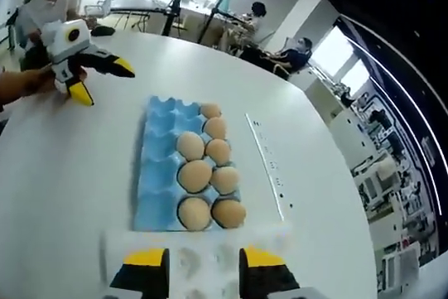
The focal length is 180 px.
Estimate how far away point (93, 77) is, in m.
0.31
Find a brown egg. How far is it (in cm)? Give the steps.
Location: (228, 212)
Edge pixels: (228, 200), (228, 228)
Apparent size = 228 - 200 = 28 px
Real size ~ 3.8 cm
Distance from the camera = focal length * real size / apparent size = 180 * 3.8 / 28 = 24.4 cm
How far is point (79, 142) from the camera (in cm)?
23.0
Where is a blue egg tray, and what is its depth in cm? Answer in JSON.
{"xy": [170, 117], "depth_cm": 29.4}
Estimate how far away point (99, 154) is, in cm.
23.8
